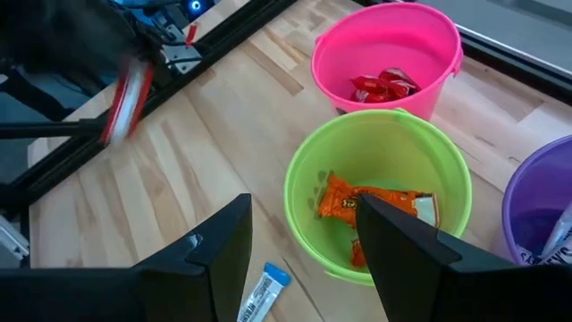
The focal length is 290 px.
Prompt: Starting at the purple cup at (537, 199) and applying the offset to the green cup at (386, 150) twice, on which side of the green cup at (386, 150) do you land, right or left?
Response: Left.

Prompt: Which direction, left or right, would the green cup at (386, 150) need to go to end up on the other side of the purple cup at (537, 199) as seen by the camera?
Response: Right.

